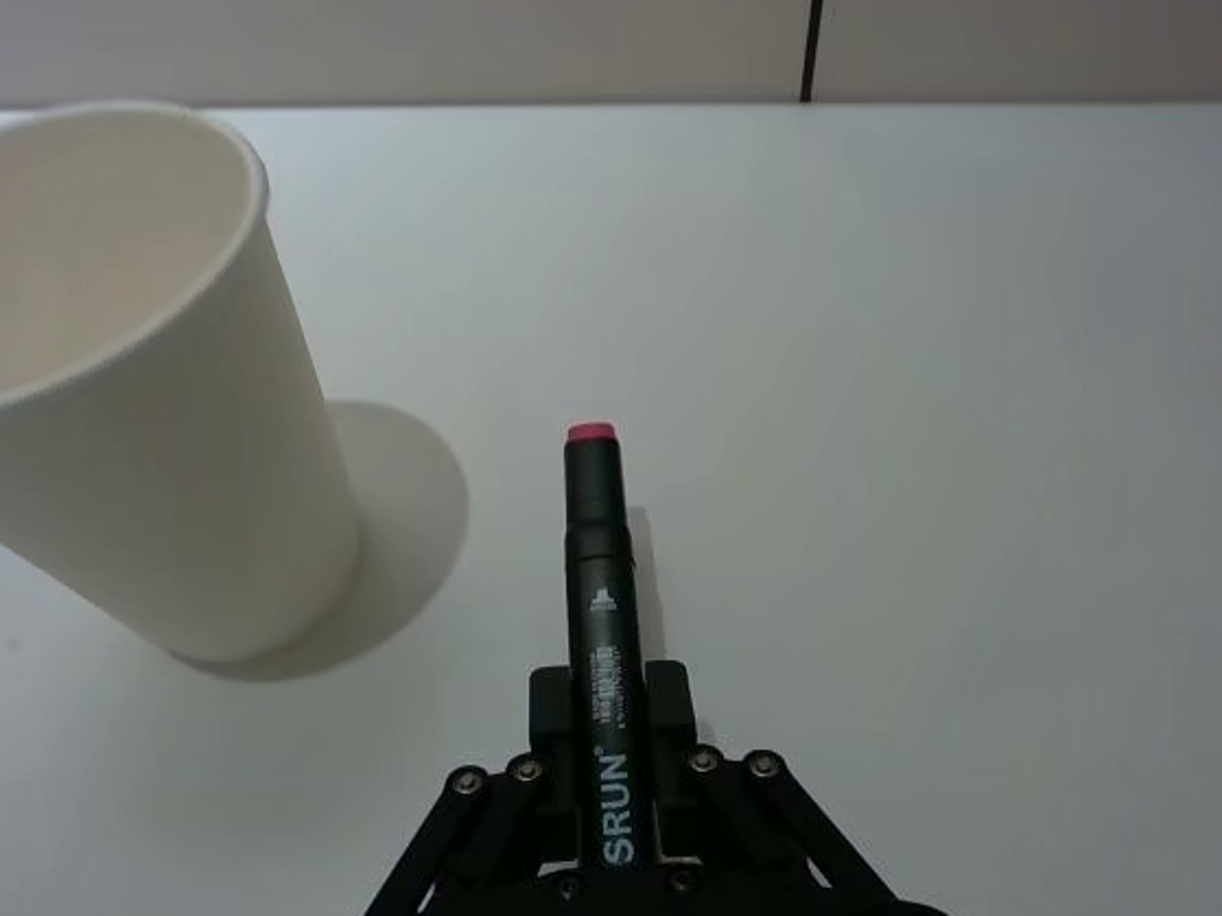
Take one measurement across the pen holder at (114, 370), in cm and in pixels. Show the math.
True span ~ 13.2 cm
Opposite edges: (25, 121), (168, 648)
Span in pixels = sqrt((168 - 25)**2 + (648 - 121)**2) = 546 px
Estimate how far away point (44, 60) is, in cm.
41.3
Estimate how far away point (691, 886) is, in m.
0.12
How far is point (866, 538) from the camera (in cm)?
24.1
